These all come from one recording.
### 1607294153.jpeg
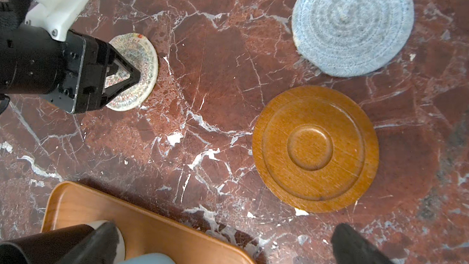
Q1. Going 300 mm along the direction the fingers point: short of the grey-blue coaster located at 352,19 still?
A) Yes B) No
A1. B

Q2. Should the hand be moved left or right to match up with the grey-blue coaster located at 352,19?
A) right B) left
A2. A

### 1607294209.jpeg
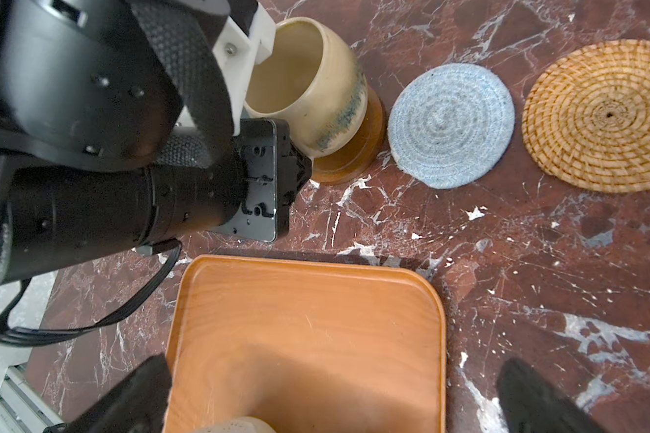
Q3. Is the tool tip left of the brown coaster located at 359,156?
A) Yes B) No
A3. A

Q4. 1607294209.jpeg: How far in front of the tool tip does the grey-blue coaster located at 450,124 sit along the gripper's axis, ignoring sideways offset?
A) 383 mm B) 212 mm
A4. B

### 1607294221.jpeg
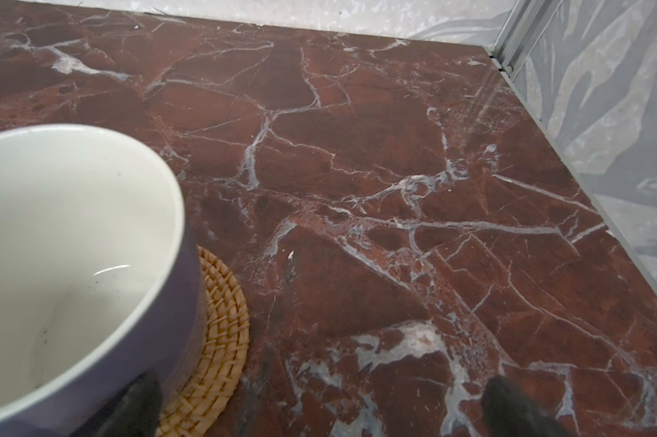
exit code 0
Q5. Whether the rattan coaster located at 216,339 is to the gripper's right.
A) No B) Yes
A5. A

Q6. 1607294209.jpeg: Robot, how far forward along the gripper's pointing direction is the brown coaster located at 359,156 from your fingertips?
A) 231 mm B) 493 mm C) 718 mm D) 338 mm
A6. A

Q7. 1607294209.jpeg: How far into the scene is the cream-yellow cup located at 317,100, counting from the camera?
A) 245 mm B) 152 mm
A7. A

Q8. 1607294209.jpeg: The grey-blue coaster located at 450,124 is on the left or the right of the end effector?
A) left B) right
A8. B

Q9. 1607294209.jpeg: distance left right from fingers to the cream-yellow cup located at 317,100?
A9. 5 mm left

